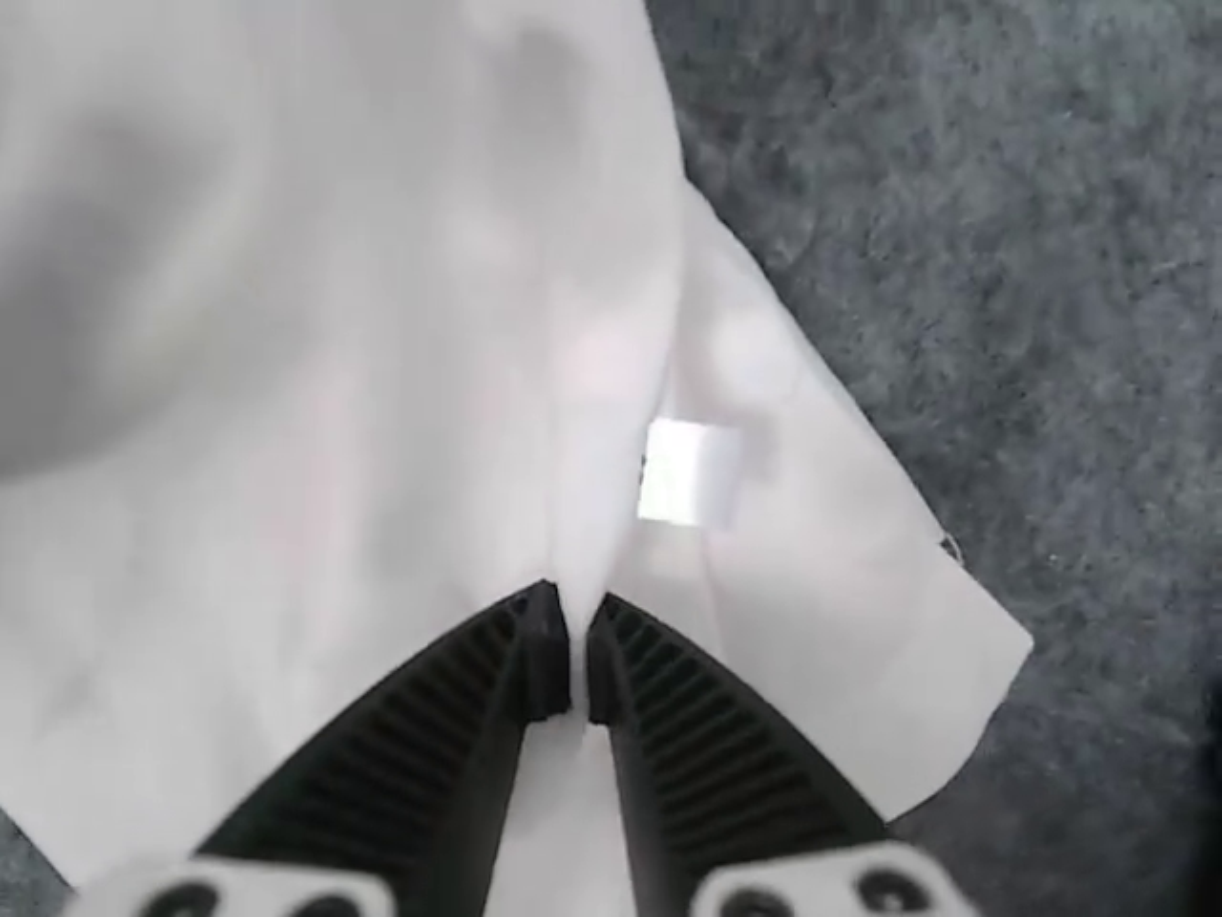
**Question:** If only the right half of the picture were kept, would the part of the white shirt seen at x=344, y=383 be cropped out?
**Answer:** Yes

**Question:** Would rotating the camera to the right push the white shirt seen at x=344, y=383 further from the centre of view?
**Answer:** Yes

